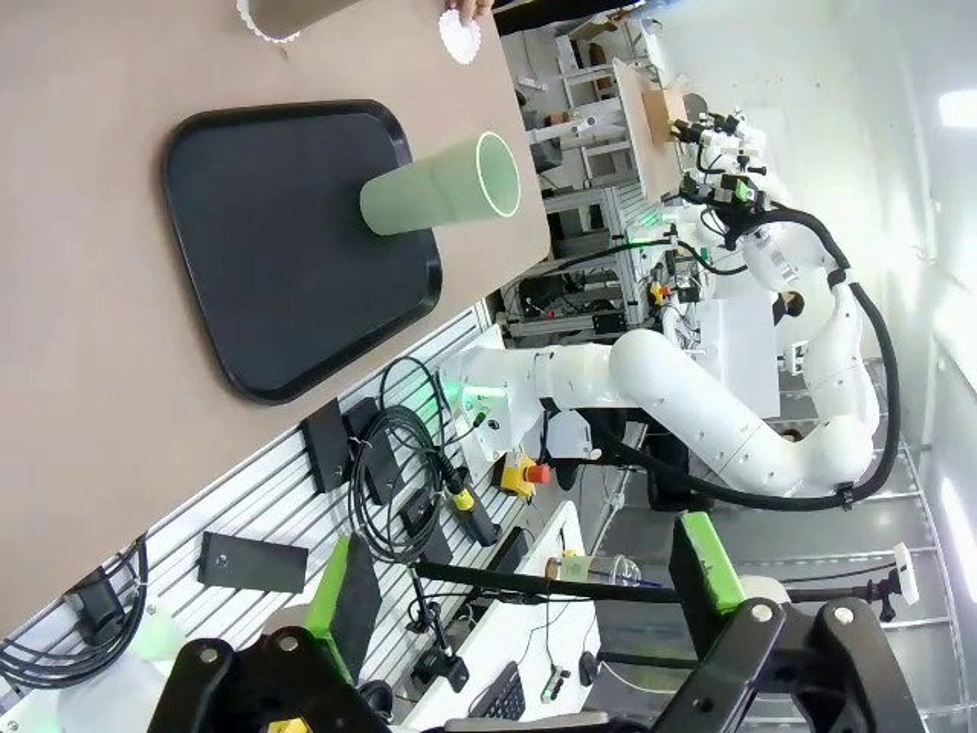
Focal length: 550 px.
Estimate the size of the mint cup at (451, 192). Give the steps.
Real span ≈ 17.2 cm
Opposite edges: (370, 226), (517, 166)
Span in the image = √((517 − 370)² + (226 − 166)²) = 159 px
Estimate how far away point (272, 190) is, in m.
0.473
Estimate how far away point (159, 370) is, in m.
0.374
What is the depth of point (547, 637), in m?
1.108
